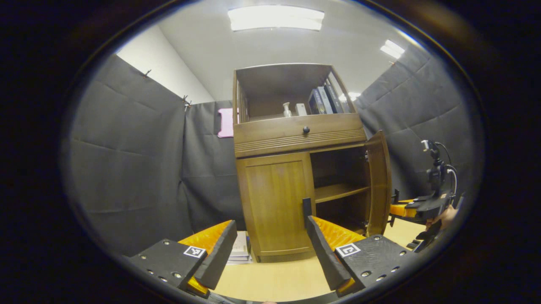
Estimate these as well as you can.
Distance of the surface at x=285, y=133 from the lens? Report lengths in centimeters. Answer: 51cm
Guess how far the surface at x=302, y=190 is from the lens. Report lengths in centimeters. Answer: 47cm
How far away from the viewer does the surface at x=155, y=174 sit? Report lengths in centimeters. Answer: 61cm
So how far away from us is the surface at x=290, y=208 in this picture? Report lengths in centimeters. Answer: 46cm
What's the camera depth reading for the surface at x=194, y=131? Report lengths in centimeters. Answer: 98cm
